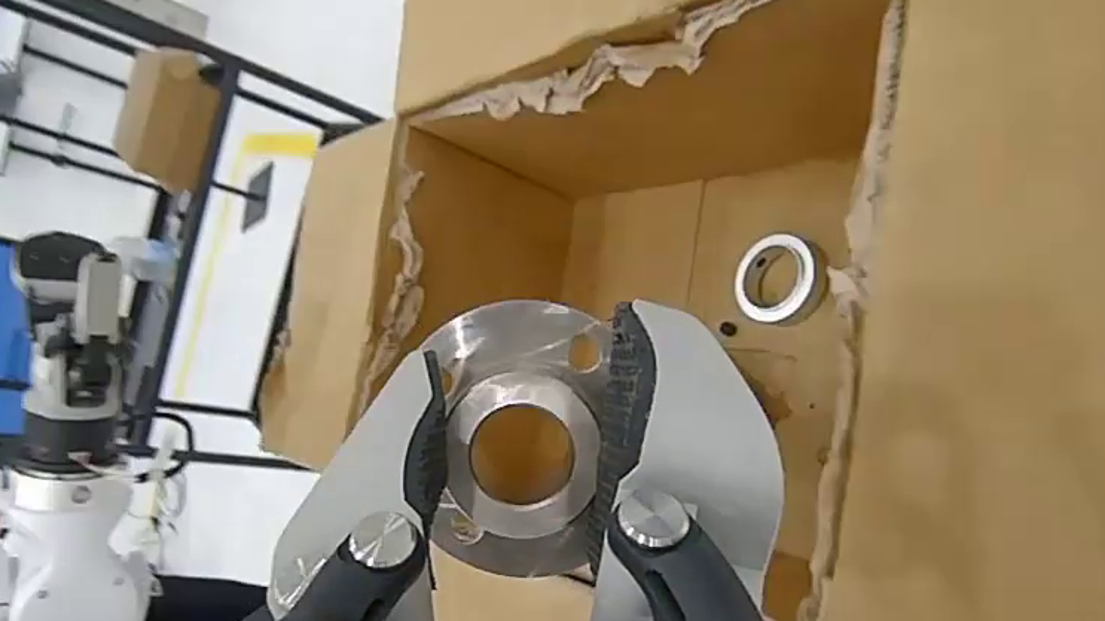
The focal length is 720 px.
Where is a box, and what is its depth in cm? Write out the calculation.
Pixel: (167, 119)
Edge pixels: (156, 180), (178, 51)
Apparent size = √((178 - 156)² + (180 - 51)²) = 131 px
Real size ≈ 22.6 cm
Distance = focal length · real size / apparent size = 720 · 22.6 / 131 = 124.2 cm
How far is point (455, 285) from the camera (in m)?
0.467
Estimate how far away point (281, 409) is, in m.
0.499
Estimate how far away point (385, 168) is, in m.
0.443
